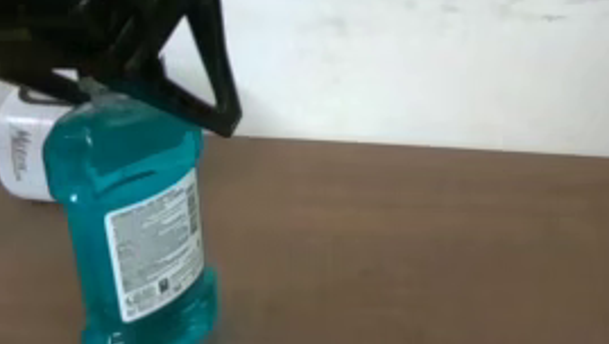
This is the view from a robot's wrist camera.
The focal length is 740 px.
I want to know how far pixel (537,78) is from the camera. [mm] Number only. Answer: 591
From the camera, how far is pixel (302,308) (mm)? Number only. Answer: 422
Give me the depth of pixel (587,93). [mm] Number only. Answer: 588
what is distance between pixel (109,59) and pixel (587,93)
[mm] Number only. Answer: 436
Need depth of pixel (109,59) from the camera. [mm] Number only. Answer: 275
